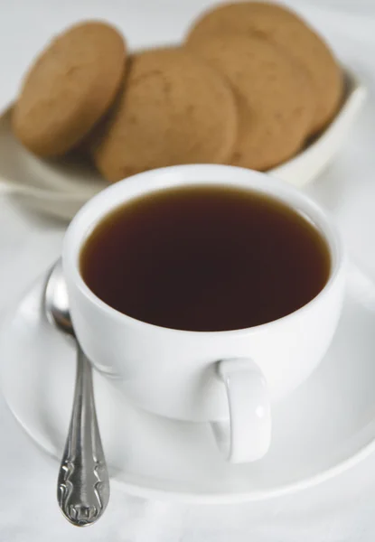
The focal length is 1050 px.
between the round cookie at [166, 116] and the cup rim at [187, 180] which is further from camera
the round cookie
Give the true size of the cup rim at [187, 180] along its longest axis.
I'd put the cup rim at [187, 180] at 9.7 cm.
is the round cookie at [166, 116] thinner than 14 cm across
Yes
